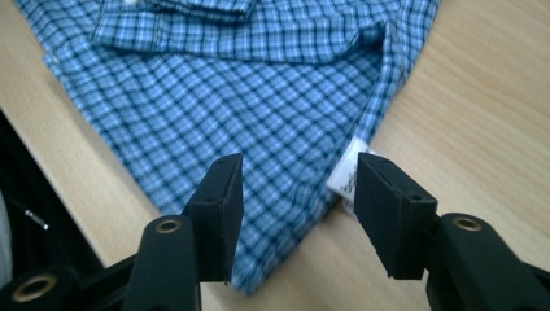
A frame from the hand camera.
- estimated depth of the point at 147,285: 5 centimeters
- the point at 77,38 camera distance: 19 centimeters
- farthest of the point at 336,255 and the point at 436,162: the point at 436,162
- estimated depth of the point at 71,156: 16 centimeters
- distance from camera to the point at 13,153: 17 centimeters
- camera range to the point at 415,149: 17 centimeters
